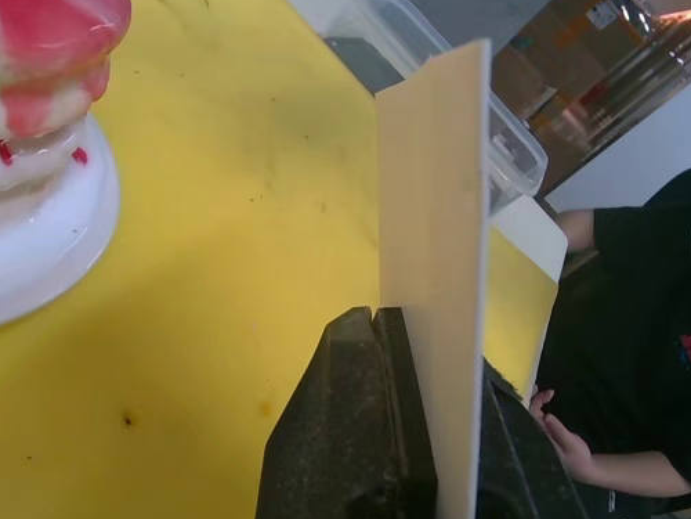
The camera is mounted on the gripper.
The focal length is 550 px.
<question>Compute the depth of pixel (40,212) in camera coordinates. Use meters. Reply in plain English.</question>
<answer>Along the camera's viewing axis, pixel (40,212) is 0.138 m out.</answer>
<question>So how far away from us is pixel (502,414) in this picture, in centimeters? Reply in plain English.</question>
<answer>The z-distance from the camera to pixel (502,414) is 6.5 cm.</answer>
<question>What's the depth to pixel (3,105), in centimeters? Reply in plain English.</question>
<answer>The range from the camera to pixel (3,105) is 10.6 cm.</answer>
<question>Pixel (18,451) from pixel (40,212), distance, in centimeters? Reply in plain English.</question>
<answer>As the crow flies, pixel (18,451) to pixel (40,212) is 5.9 cm.</answer>
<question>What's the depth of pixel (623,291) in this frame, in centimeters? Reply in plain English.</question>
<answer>The camera sees pixel (623,291) at a depth of 91.4 cm.</answer>
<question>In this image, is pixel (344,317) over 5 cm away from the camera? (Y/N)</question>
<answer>Y</answer>
